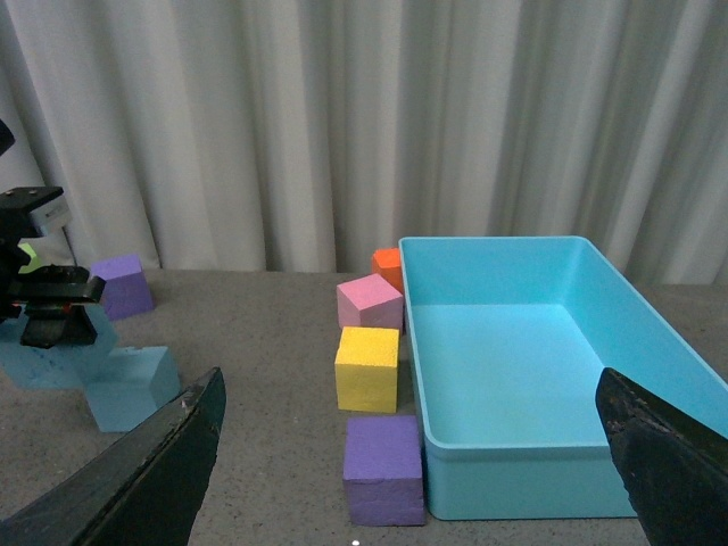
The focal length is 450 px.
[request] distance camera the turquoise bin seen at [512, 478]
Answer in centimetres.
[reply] 32
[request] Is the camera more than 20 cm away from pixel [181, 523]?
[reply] no
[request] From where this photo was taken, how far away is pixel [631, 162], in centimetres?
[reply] 63
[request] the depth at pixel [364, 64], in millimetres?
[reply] 604
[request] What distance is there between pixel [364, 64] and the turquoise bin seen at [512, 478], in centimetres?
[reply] 53
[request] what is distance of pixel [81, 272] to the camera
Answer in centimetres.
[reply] 34
